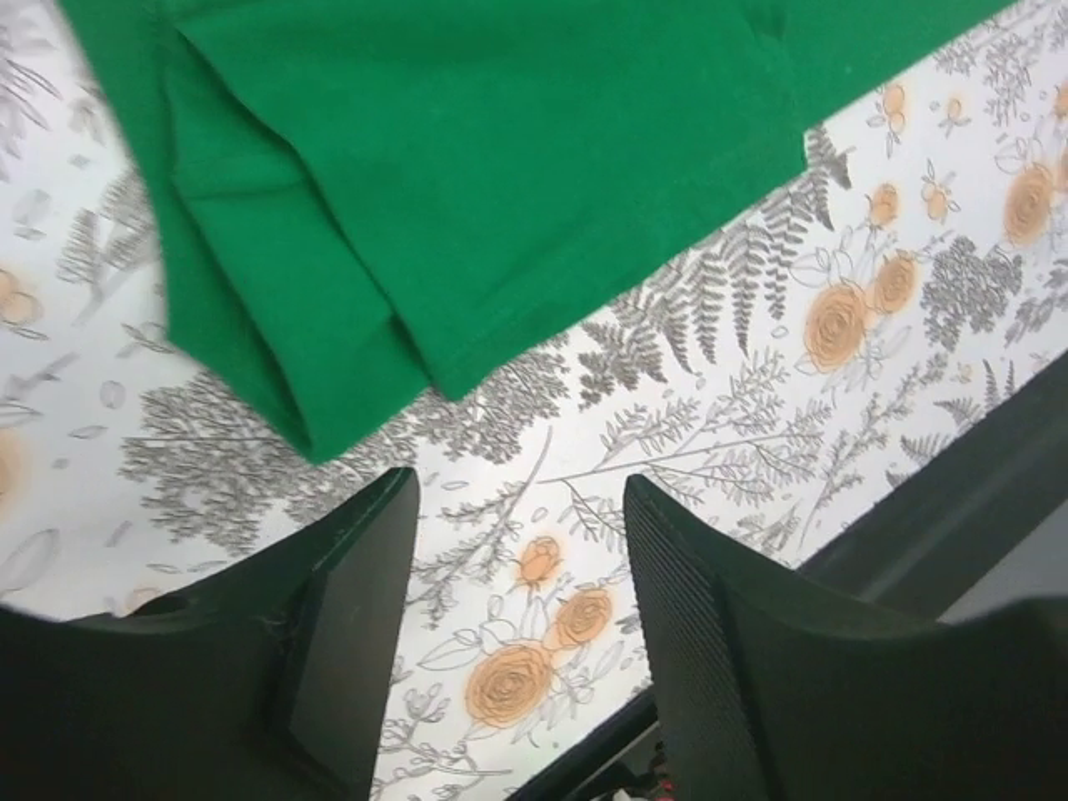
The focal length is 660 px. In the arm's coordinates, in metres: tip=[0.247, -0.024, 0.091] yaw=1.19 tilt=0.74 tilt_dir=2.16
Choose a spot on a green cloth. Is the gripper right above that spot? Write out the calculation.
Green cloth: pixel (403, 191)
Spot straight below the gripper: (418, 408)
Error right in the image ≈ -0.004 m
Error up in the image ≈ 0.065 m
Image right, in the arm's axes = (cos(yaw), sin(yaw)) = (cos(1.19), sin(1.19)) = (0.372, 0.928)
Image up, in the arm's axes = (-sin(yaw), cos(yaw)) = (-0.928, 0.372)
Move = error right * image right + error up * image up = -0.004 * (0.372, 0.928) + 0.065 * (-0.928, 0.372) = (-0.062, 0.020) m
Target = tip + move = (0.247, -0.024) + (-0.062, 0.020) = (0.185, -0.004) m
Length of the move = sqrt((-0.062)^2 + 0.020^2) = 0.065 m
Lined up (within 0.02 m)? 0.065 >= 0.02, so no
